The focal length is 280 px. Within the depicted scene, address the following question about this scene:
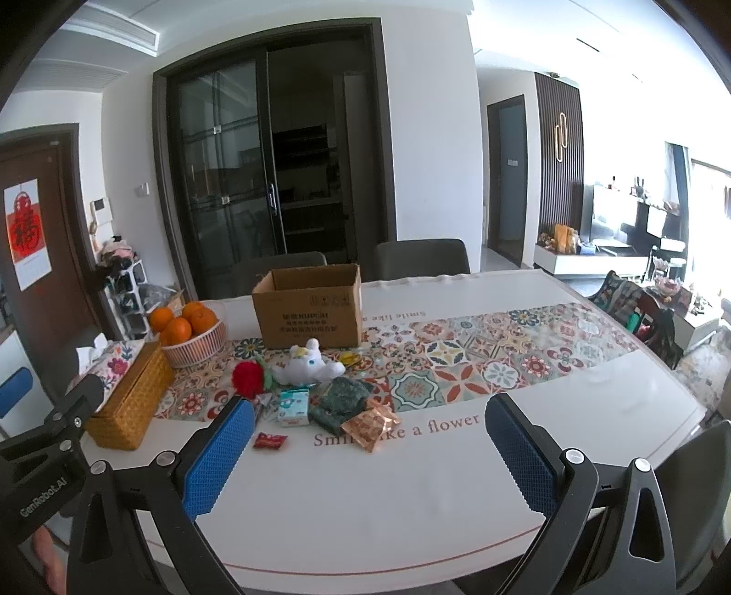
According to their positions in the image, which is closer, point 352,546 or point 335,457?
point 352,546

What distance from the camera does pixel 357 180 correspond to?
5.967 feet

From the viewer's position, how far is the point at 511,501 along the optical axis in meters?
0.270

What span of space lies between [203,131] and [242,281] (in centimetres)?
133.2

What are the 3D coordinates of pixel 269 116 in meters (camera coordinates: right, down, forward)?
(-0.608, -1.163, 1.459)

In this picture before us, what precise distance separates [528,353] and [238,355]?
2.263 ft

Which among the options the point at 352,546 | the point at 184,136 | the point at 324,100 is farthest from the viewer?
the point at 324,100

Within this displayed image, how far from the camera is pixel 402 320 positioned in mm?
737

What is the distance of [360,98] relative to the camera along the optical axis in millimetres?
1566

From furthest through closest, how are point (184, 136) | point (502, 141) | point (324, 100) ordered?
point (502, 141) > point (324, 100) > point (184, 136)

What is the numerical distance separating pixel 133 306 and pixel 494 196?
14.137 ft

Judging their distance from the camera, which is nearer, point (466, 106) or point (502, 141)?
point (466, 106)

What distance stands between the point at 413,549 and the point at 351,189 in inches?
75.83

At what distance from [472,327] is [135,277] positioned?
2144 millimetres

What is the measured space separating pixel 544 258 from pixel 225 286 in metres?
2.966

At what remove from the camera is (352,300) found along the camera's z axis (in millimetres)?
584

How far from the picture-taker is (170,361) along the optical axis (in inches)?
22.63

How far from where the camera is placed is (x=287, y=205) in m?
3.435

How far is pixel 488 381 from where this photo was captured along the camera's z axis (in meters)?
0.498

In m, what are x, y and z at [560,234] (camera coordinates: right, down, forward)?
(1.972, -0.677, 2.324)

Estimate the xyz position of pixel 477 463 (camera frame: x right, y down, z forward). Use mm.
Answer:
(166, 242, 341)

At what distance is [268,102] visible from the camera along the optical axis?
1.419m
